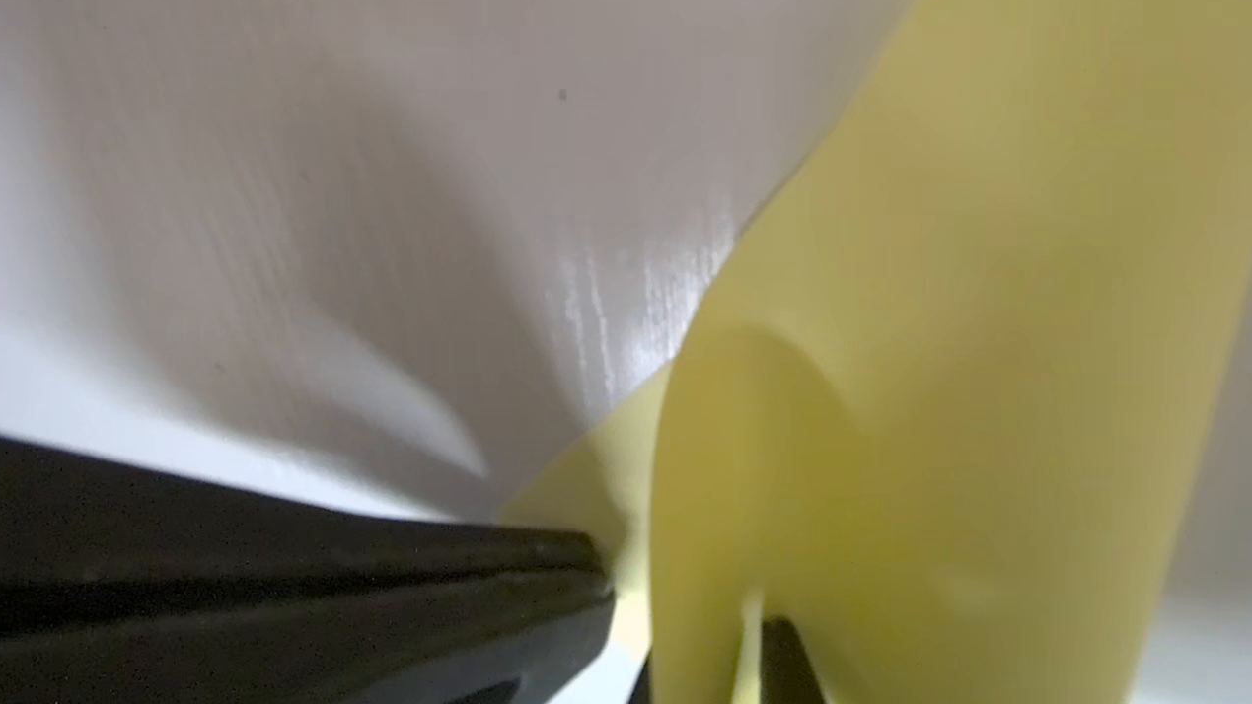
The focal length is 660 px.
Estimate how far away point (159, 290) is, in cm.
10.6
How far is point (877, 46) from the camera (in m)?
0.062
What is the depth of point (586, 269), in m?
0.082
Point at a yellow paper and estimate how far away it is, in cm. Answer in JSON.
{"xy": [902, 393], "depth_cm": 7.6}
